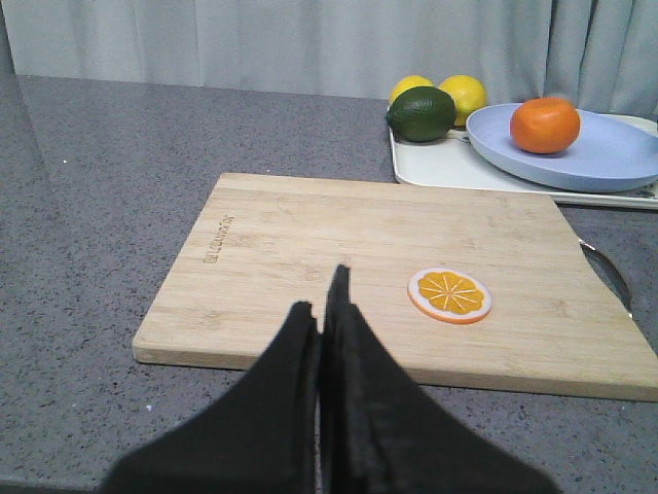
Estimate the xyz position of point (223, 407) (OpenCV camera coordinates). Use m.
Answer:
(-0.016, 0.027, 0.074)

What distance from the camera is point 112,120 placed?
2.152 feet

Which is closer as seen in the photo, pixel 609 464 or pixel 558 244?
pixel 609 464

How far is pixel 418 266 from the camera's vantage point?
0.391 meters

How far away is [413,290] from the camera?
0.358 metres

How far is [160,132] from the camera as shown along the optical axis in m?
0.634

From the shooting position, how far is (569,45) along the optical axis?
733mm

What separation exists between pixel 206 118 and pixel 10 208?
28.0cm

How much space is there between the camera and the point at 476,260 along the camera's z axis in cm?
40.0

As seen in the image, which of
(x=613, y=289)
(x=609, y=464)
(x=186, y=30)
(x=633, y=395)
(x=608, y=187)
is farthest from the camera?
(x=186, y=30)

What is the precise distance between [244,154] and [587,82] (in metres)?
0.536

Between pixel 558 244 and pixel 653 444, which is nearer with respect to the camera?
pixel 653 444

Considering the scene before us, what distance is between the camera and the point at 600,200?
0.512 m

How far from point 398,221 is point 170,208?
214mm

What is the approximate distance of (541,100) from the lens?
0.597m

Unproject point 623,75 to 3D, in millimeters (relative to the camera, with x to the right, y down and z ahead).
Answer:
(440, -222, 762)

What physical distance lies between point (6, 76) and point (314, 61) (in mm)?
480

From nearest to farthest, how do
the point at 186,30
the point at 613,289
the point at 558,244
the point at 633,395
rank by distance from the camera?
the point at 633,395
the point at 613,289
the point at 558,244
the point at 186,30

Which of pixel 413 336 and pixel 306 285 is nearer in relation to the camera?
pixel 413 336

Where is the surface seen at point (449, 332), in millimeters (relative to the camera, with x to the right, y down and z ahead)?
(78, 71, 330)

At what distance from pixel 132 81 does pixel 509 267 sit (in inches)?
25.74

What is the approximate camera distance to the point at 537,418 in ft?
0.972

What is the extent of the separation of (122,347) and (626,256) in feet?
1.360
